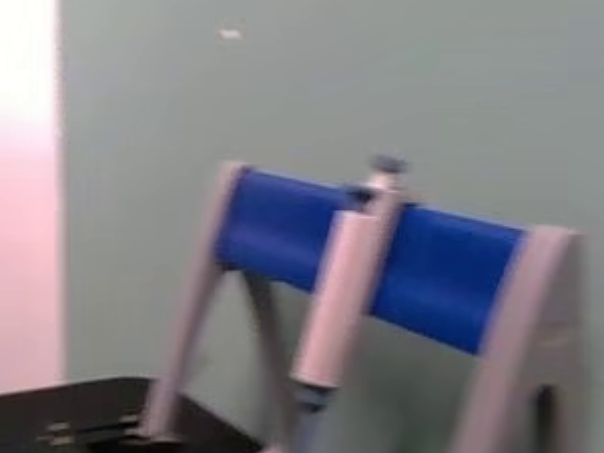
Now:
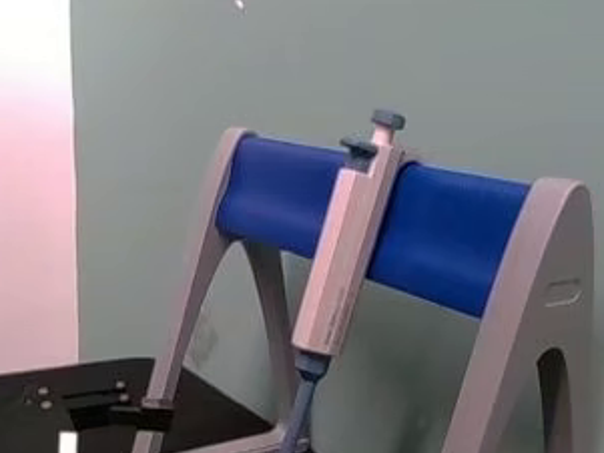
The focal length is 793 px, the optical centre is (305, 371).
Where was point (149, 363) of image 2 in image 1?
[140, 385]
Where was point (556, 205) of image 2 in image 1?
[553, 251]
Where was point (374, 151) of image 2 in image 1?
[376, 194]
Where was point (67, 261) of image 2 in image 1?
[53, 280]
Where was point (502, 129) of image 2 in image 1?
[492, 169]
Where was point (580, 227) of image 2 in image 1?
[575, 272]
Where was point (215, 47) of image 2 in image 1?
[207, 77]
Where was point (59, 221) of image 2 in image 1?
[45, 241]
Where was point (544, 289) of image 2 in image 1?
[539, 330]
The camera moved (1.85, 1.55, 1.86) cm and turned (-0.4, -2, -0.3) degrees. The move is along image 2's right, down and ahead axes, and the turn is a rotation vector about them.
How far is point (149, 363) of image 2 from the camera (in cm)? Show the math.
Match in image 1: (140, 385)
Lens distortion: small
Corrected for the turn = (140, 385) rotated by (0.4, 2, 0.3) degrees = (169, 379)
Parallax in x = 169 - 149 = 20 px
Pixels from centre = 169 - 305 = -136 px
Depth = (focal length * move right - pixels from centre * move ahead) / parallax = (793 * 1.85 - (-136) * 1.86) / 20 = (1467.05 - (-252.96)) / 20 = 1720.01 / 20 = 86.0 cm
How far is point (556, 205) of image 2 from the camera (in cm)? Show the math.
Match in image 1: (553, 251)
Lens distortion: small
Corrected for the turn = (553, 251) rotated by (0.4, 2, 0.3) degrees = (585, 245)
Parallax in y = 245 - 205 = 40 px
Pixels from centre = 245 - 371 = -126 px
Depth = (focal length * move down - pixels from centre * move ahead) / parallax = (793 * 1.55 - (-126) * 1.86) / 40 = (1229.15 - (-234.36)) / 40 = 1463.51 / 40 = 36.6 cm
